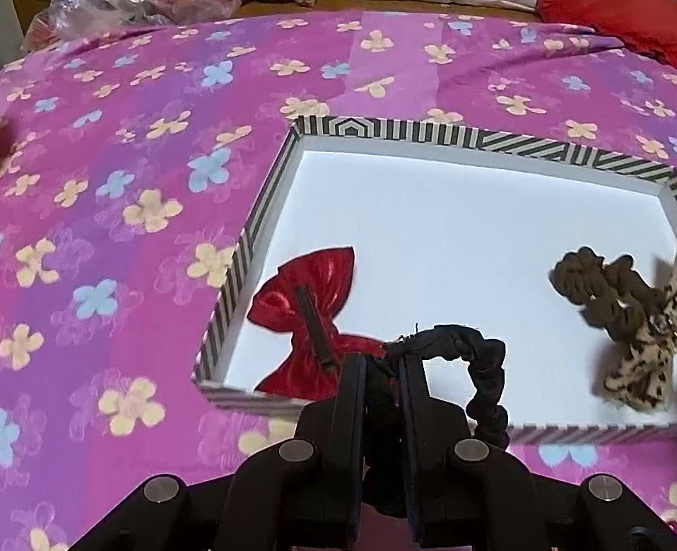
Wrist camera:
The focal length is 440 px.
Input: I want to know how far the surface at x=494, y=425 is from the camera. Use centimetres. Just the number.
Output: 13.2
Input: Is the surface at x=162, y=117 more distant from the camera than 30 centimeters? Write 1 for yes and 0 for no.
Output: 1
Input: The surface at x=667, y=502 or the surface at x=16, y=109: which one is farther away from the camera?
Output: surface at x=16, y=109
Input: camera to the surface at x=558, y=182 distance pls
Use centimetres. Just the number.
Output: 32.2
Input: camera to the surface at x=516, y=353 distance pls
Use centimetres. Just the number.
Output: 23.7
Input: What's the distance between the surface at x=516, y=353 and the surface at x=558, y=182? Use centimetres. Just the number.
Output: 16.9
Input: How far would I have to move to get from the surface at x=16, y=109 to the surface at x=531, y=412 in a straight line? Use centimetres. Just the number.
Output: 68.0
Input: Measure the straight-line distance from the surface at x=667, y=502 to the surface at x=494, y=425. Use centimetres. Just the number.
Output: 16.0
